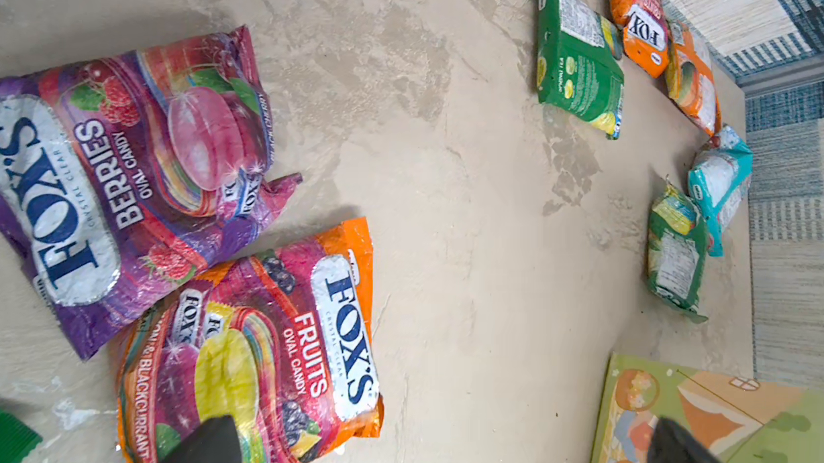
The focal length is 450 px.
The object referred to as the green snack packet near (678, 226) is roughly 135 mm long.
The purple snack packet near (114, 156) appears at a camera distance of 218 mm.
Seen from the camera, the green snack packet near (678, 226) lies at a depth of 566 mm.
